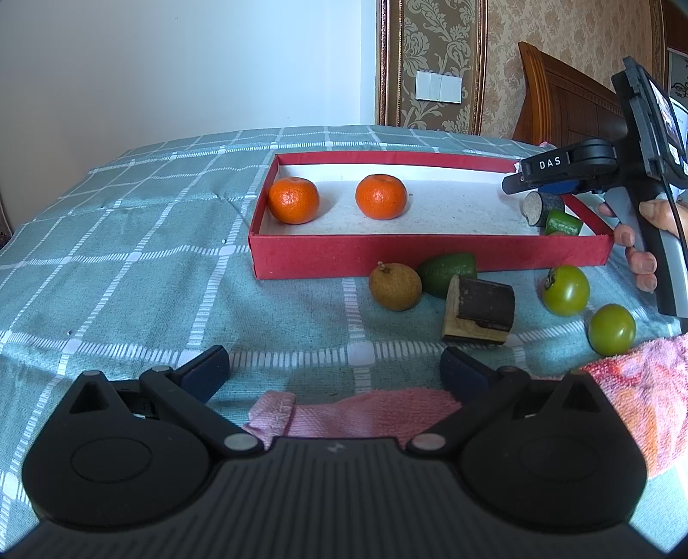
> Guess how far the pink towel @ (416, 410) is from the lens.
about 114 millimeters
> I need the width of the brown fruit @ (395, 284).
about 30 millimeters
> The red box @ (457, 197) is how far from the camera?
about 324 millimeters
